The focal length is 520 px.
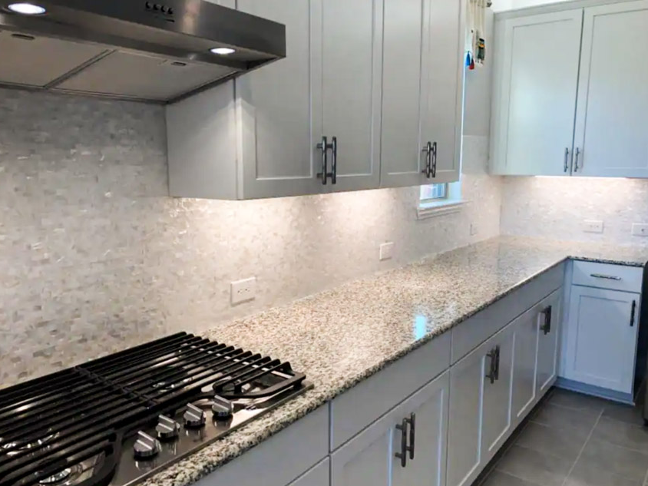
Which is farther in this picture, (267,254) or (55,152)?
(267,254)

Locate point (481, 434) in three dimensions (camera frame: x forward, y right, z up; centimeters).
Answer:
(240, 72, -88)

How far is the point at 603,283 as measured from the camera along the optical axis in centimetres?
330

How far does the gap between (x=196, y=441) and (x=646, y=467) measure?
2562 mm

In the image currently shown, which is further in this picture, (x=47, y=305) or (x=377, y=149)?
(x=377, y=149)

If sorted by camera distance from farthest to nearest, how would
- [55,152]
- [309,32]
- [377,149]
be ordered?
1. [377,149]
2. [309,32]
3. [55,152]

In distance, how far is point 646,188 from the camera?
3576 millimetres

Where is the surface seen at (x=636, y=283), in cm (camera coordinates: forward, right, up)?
(317, 189, -25)

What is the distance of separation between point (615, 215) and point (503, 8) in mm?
1702

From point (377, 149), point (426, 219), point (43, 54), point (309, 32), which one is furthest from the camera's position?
point (426, 219)

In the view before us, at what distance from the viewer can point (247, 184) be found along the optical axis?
1544mm

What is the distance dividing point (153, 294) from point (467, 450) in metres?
1.51

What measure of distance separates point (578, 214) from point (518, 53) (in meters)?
1.25

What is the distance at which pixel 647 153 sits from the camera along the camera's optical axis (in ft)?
10.7

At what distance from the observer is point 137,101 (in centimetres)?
163

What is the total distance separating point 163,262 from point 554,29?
3.11m

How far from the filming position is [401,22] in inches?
84.1

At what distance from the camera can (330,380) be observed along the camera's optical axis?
1.46m

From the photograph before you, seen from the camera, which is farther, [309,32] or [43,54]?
[309,32]

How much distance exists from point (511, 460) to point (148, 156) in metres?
2.35

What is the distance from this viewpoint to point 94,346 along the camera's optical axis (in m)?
1.59

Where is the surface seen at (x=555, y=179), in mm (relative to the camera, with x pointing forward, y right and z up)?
(3947, 1748, 481)

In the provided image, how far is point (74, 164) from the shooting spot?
1496 mm
